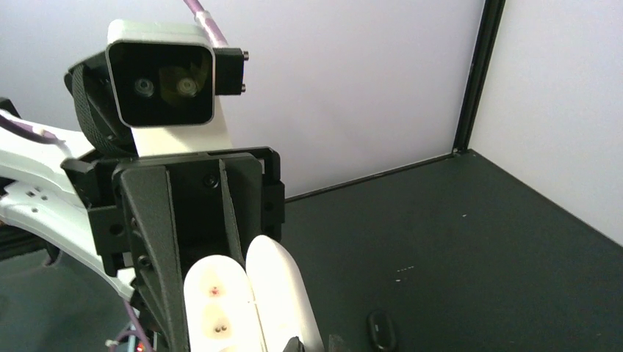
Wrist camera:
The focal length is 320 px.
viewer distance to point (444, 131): 87 centimetres
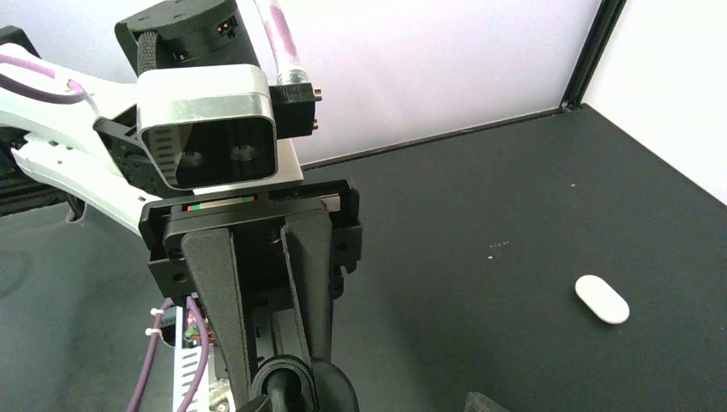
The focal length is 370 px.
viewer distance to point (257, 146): 13 centimetres
